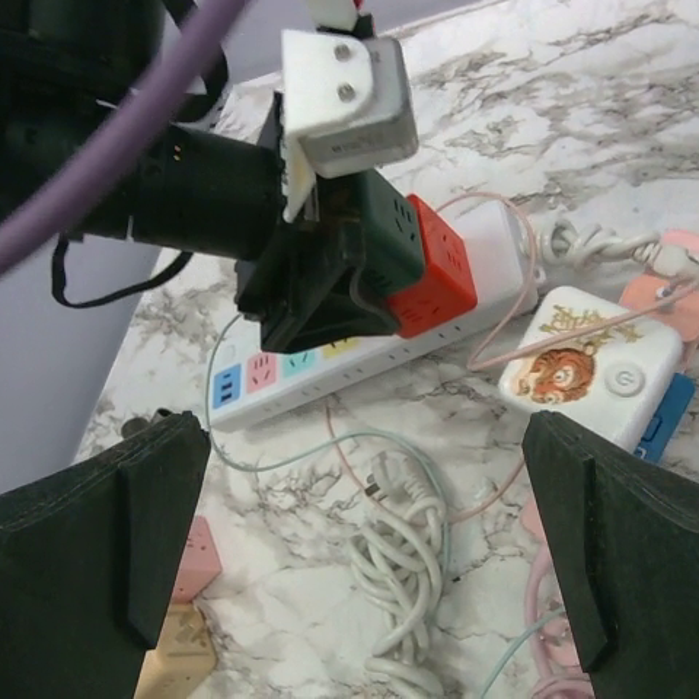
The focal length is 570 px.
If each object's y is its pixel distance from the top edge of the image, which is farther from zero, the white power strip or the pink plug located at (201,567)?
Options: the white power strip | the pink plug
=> the pink plug
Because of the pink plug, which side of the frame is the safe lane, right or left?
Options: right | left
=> right
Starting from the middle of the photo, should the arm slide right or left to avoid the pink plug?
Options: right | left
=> right
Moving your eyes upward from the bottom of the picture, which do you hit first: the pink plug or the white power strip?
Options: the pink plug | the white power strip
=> the pink plug
